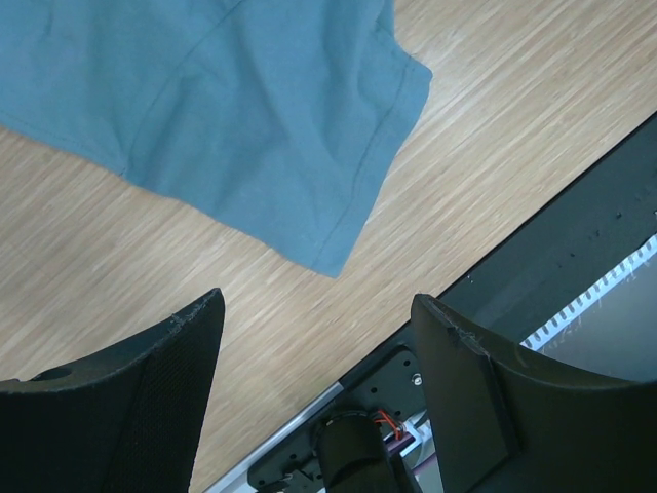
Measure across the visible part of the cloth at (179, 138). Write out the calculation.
Actual span ≈ 25.7 cm
Edge pixels: (34, 138), (404, 138)
Apparent span = 404 - 34 = 370 px
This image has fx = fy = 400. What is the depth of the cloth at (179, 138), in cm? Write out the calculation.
Depth = focal length · actual span / apparent span = 400 · 25.7 / 370 = 27.8 cm
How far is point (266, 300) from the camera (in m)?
0.33
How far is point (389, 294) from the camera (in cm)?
35.8
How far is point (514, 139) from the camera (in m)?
0.34
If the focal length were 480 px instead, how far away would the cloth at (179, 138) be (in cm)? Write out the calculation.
Depth = focal length · actual span / apparent span = 480 · 25.7 / 370 = 33.3 cm
